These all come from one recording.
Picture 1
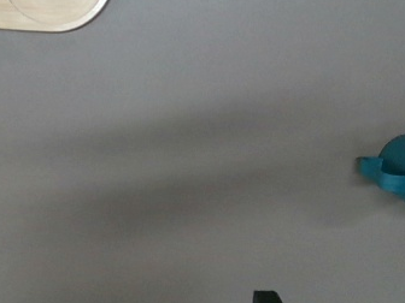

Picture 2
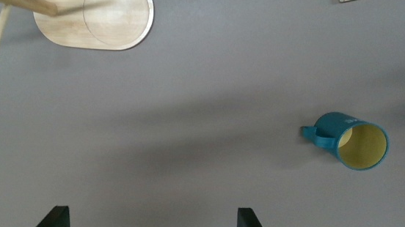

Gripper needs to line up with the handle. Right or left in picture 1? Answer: right
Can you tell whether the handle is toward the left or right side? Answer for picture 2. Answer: right
